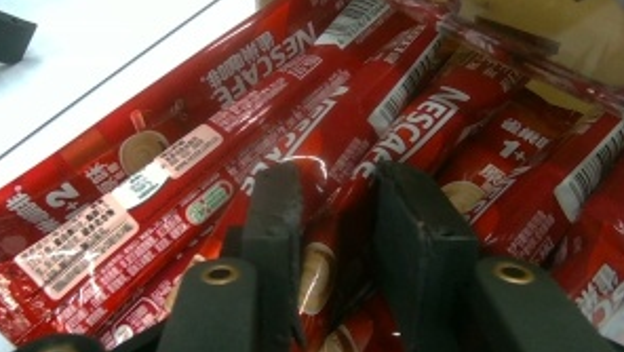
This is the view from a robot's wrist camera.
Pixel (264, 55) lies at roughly 131 millimetres from the camera.
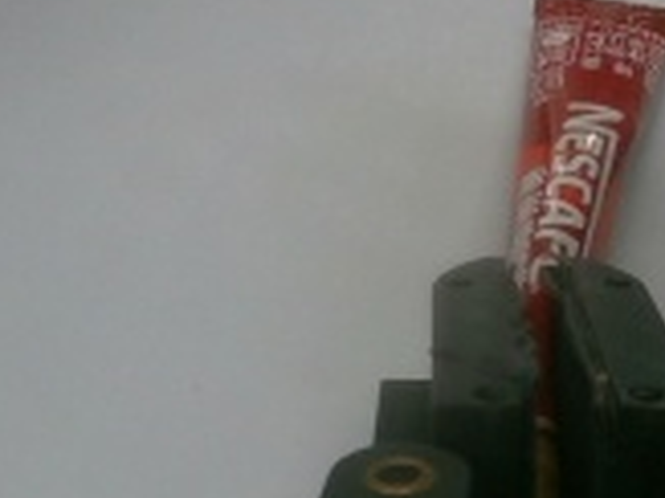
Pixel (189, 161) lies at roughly 158 millimetres from the camera.
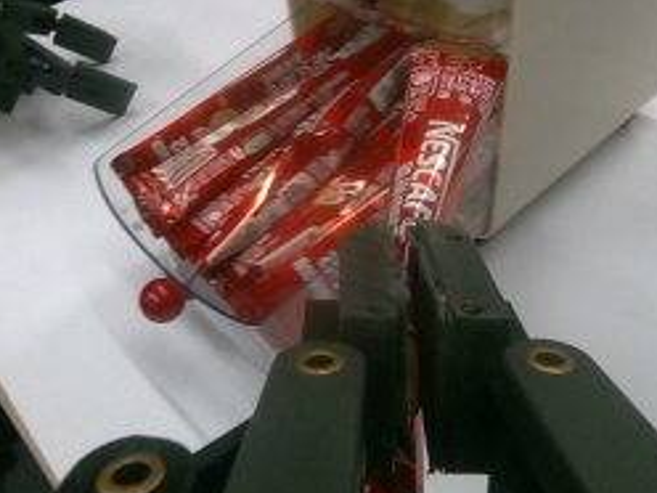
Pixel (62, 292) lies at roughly 274 millimetres from the camera.
